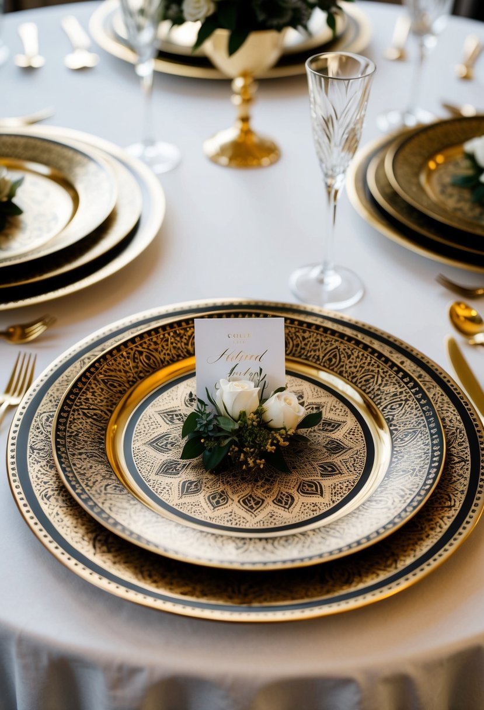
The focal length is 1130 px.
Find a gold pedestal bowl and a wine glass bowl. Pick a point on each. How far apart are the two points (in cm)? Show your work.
Gold pedestal bowl: pixel (242, 97), depth ≈ 119.6 cm
Wine glass bowl: pixel (334, 160), depth ≈ 93.6 cm
Gap across the image ≈ 13.5 cm
Depth gap = 119.6 − 93.6 = 26.0 cm
Total distance = √(gap across the image² + depth gap²) = √(13.5² + 26.0²) = 29.3 cm
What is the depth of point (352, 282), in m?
1.001
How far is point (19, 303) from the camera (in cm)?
92.9
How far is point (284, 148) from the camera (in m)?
1.218
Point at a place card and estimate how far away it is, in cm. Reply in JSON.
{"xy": [239, 352], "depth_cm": 81.5}
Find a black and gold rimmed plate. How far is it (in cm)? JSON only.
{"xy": [234, 504], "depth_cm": 77.2}
